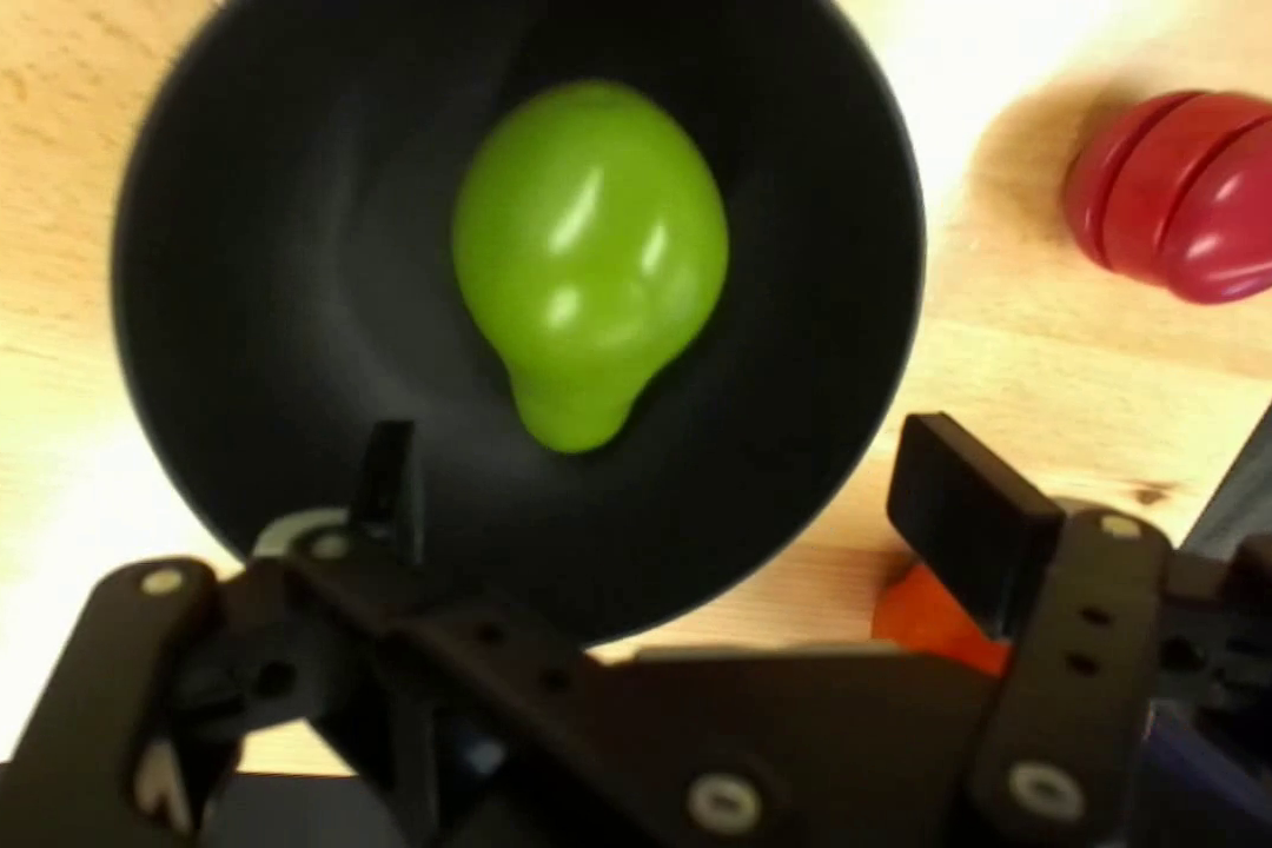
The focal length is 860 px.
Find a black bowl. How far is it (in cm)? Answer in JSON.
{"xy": [246, 293], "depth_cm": 20.9}
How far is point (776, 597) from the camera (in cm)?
30.0
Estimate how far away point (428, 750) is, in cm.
9.9
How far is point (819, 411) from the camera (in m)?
0.22
